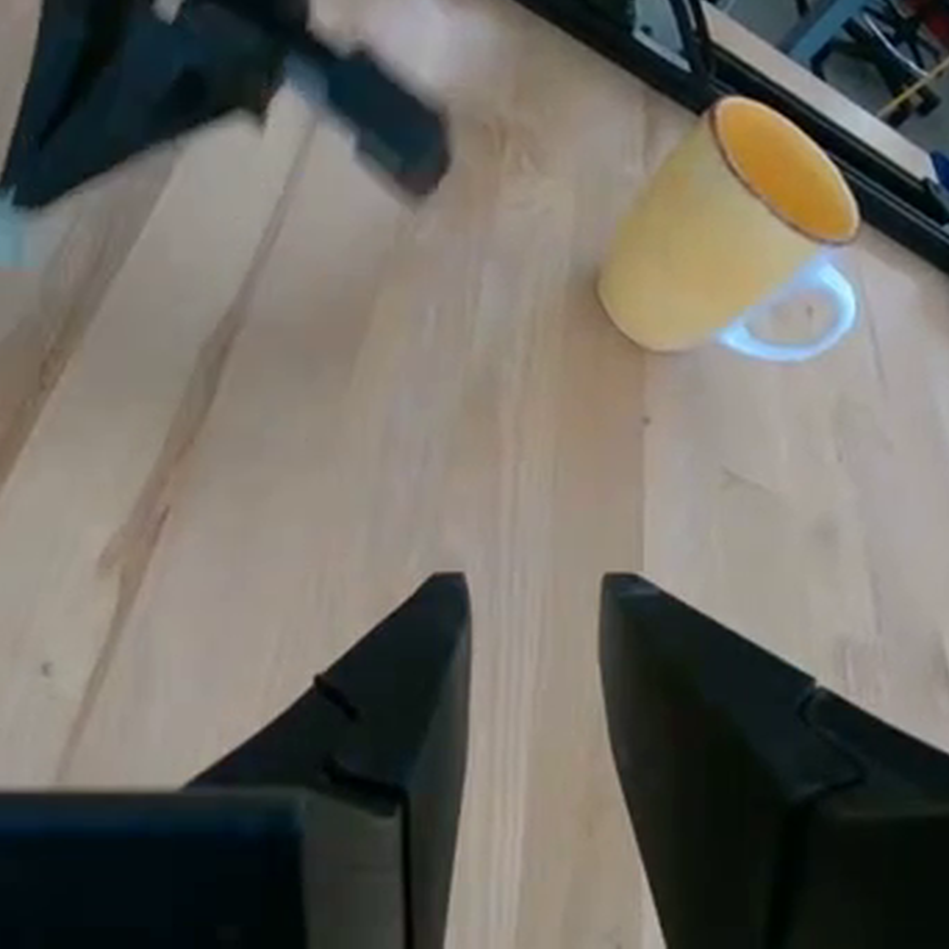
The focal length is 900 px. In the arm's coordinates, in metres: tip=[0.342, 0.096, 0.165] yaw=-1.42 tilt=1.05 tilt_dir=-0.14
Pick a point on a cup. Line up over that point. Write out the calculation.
Cup: pixel (736, 226)
Spot straight below the gripper: (192, 873)
Error right in the image ≈ 0.168 m
Error up in the image ≈ 0.251 m
Image right, in the arm's axes = (cos(yaw), sin(yaw)) = (cos(-1.42), sin(-1.42)) = (0.150, -0.989)
Image up, in the arm's axes = (-sin(yaw), cos(yaw)) = (0.989, 0.150)
Move = error right * image right + error up * image up = 0.168 * (0.150, -0.989) + 0.251 * (0.989, 0.150) = (0.273, -0.129) m
Goal = tip + move = (0.342, 0.096) + (0.273, -0.129) = (0.615, -0.033) m
Distance to move = sqrt(0.273^2 + (-0.129)^2) = 0.302 m
Lined up before the move (within 0.02 m)? 0.302 >= 0.02, so no
